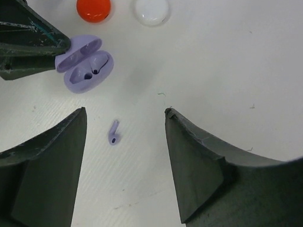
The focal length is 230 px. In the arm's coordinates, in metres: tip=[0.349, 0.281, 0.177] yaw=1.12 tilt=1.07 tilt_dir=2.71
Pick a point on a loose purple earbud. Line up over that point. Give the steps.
Loose purple earbud: at (113, 132)
Spot straight below the gripper: (130, 120)
Offset right in the picture ≈ -0.023 m
Offset up in the picture ≈ -0.014 m
Picture right, in the arm's axes = (cos(yaw), sin(yaw)) = (cos(1.12), sin(1.12)) = (0.436, 0.900)
Picture up, in the arm's axes = (-sin(yaw), cos(yaw)) = (-0.900, 0.436)
Move = offset right × picture right + offset up × picture up = -0.023 × (0.436, 0.900) + (-0.014) × (-0.900, 0.436) = (0.003, -0.027) m
Target = tip + move = (0.349, 0.281) + (0.003, -0.027) = (0.352, 0.254) m
Distance to move = √(0.003² + (-0.027)²) = 0.027 m
Lined up to begin with (within 0.02 m)? 0.027 ≥ 0.02, so no
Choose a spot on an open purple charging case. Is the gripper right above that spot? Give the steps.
Open purple charging case: at (84, 70)
Spot straight below the gripper: (130, 120)
Offset right in the picture ≈ -0.038 m
Offset up in the picture ≈ 0.039 m
Picture right, in the arm's axes = (cos(yaw), sin(yaw)) = (cos(1.12), sin(1.12)) = (0.436, 0.900)
Picture up, in the arm's axes = (-sin(yaw), cos(yaw)) = (-0.900, 0.436)
Move = offset right × picture right + offset up × picture up = -0.038 × (0.436, 0.900) + 0.039 × (-0.900, 0.436) = (-0.052, -0.017) m
Target = tip + move = (0.349, 0.281) + (-0.052, -0.017) = (0.297, 0.264) m
Distance to move = √((-0.052)² + (-0.017)²) = 0.055 m
Lined up (within 0.02 m)? 0.055 ≥ 0.02, so no
